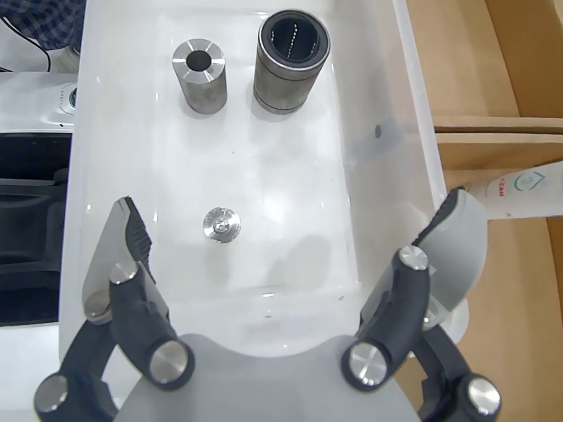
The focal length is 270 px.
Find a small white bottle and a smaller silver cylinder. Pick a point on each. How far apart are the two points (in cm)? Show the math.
Small white bottle: pixel (517, 194), depth ≈ 19.9 cm
Smaller silver cylinder: pixel (199, 62), depth ≈ 20.0 cm
Difference in the image plane ≈ 27.1 cm
Depth difference = 20.0 − 19.9 = 0.1 cm
Straight-line distance = √(difference in the image plane² + depth difference²) = √(27.1² + 0.1²) = 27.1 cm
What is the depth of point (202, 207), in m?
0.224
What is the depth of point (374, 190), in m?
0.206
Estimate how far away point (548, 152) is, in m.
0.223
